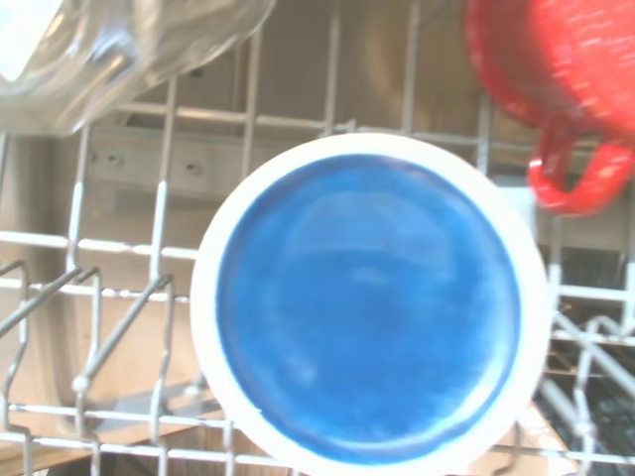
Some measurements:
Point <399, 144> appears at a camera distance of 6.0 inches.
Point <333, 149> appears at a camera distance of 6.0 inches.
